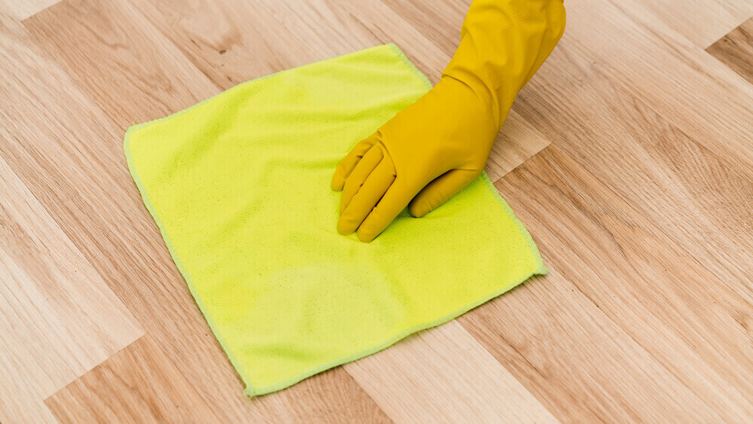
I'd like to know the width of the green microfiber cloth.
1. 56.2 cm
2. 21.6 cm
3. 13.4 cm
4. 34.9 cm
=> 4
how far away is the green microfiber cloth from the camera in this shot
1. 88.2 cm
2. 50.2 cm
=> 1
